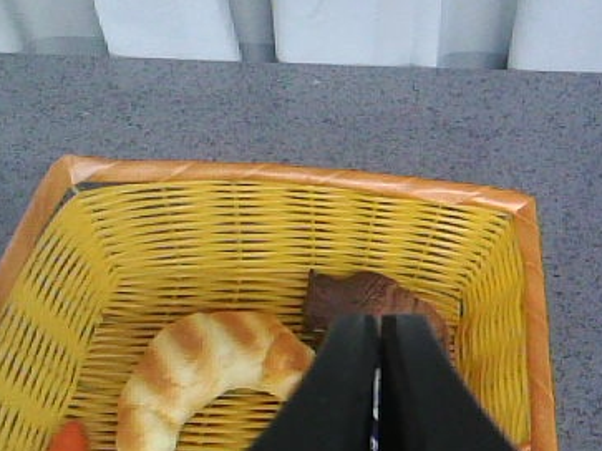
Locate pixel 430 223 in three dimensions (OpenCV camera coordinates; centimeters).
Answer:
(7.7, -0.1, 48.4)

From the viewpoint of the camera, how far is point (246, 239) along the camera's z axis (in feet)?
1.64

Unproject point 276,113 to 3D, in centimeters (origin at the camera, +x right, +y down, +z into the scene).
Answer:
(-1.8, -8.3, 60.4)

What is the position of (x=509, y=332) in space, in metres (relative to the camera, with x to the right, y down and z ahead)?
(0.113, 0.058, 0.439)

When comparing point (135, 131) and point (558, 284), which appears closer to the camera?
point (558, 284)

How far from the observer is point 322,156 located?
22.77 inches

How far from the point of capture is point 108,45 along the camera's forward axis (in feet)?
2.12

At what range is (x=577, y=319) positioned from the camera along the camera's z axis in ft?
1.63

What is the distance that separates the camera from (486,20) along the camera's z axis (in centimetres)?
61.8

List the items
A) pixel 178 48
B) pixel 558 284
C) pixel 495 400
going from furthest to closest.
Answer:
pixel 178 48 > pixel 558 284 > pixel 495 400

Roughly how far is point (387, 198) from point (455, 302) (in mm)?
78

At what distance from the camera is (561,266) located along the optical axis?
20.41 inches

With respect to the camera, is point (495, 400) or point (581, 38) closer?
point (495, 400)

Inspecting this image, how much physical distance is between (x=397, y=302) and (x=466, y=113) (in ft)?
0.64

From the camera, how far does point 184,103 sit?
2.009 ft

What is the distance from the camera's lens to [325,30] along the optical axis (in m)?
0.61

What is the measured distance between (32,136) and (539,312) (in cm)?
37.3

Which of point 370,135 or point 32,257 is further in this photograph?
point 370,135

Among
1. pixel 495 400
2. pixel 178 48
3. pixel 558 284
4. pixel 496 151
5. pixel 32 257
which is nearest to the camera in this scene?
pixel 495 400

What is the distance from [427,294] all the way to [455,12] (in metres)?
0.23

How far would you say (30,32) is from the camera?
0.67 m

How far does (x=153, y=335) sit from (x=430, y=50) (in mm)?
300

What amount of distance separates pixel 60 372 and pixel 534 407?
0.25 metres
